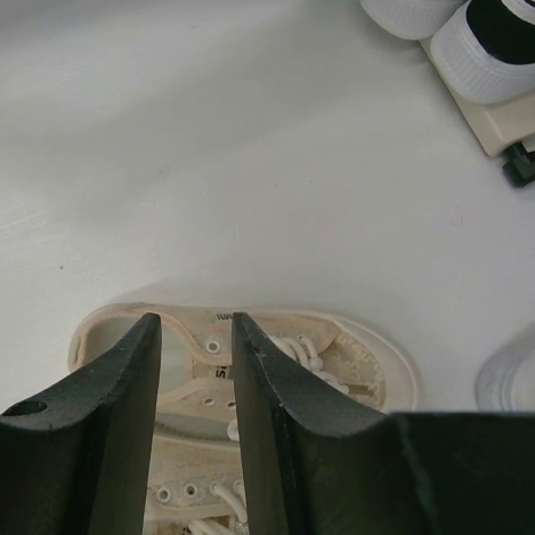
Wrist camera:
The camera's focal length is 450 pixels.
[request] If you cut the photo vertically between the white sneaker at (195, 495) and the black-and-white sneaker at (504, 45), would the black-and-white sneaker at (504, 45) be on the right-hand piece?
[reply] yes
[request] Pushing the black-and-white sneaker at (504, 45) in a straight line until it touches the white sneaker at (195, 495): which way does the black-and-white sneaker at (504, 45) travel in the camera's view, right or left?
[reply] left
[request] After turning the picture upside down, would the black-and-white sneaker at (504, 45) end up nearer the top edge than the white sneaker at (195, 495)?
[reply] no
